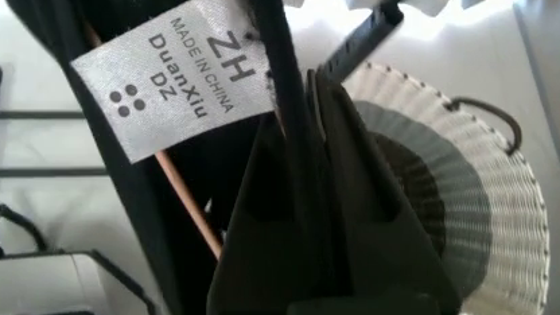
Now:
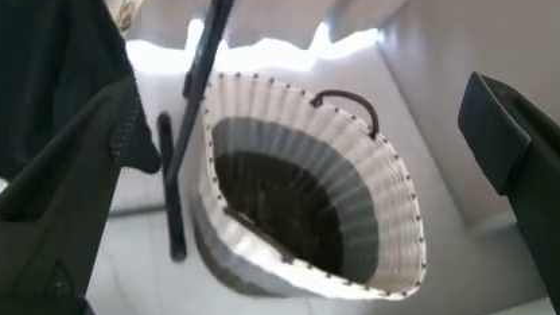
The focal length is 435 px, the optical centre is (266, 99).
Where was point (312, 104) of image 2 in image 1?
[447, 107]
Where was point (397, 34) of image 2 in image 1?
[544, 1]
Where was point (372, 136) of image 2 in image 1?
[509, 153]
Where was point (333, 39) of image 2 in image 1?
[466, 5]
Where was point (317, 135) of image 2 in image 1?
[441, 132]
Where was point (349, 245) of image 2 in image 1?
[454, 245]
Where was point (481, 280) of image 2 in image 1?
out of view
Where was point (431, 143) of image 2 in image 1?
[559, 134]
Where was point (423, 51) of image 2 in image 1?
out of view
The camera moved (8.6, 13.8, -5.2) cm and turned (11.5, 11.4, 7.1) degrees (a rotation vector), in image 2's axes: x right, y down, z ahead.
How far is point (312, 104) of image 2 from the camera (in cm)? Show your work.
In image 1: (447, 107)
Lens distortion: small
Without the rotation = (447, 107) rotated by (-11.5, -11.4, -7.1) degrees = (359, 176)
Shift in y = 176 - 104 = 72 px
Pixels from centre = 176 - 99 = 77 px
Depth = (focal length * move down - pixels from centre * move ahead) / shift = (435 * 13.8 - 77 * (-5.2)) / 72 = (6003 - (-400.4)) / 72 = 6403.4 / 72 = 88.9 cm
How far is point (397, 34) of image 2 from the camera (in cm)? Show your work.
In image 1: (544, 1)
Lens distortion: small
Without the rotation = (544, 1) rotated by (-11.5, -11.4, -7.1) degrees = (422, 70)
Shift in y = 70 - 34 = 36 px
Pixels from centre = 70 - 99 = -29 px
Depth = (focal length * move down - pixels from centre * move ahead) / shift = (435 * 13.8 - (-29) * (-5.2)) / 36 = (6003 - 150.8) / 36 = 5852.2 / 36 = 162.6 cm
